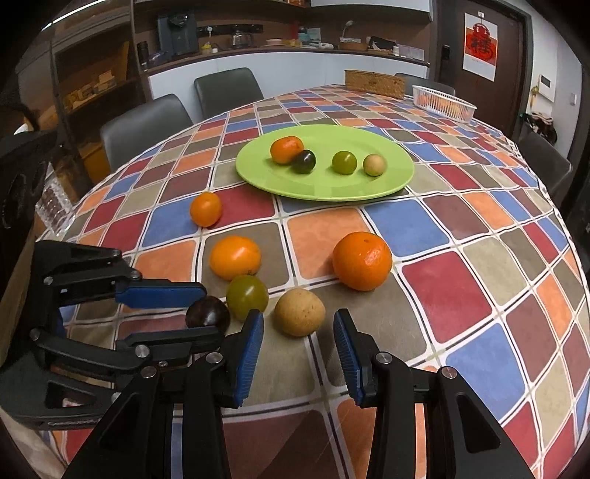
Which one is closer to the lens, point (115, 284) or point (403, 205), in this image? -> Point (115, 284)
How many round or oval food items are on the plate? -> Four items
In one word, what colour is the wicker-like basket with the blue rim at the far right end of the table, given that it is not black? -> White
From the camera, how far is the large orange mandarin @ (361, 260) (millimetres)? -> 133 mm
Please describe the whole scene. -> A black gripper reaches over a long table covered in a multicoloured diamond tile pattern, with several small round fruits near its fingers. Beyond them is a plate holding more small fruits, and further back are a basket and a wooden box. Dark chairs stand around the table, with a counter and a door in the background.
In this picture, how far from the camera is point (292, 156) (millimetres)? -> 246 mm
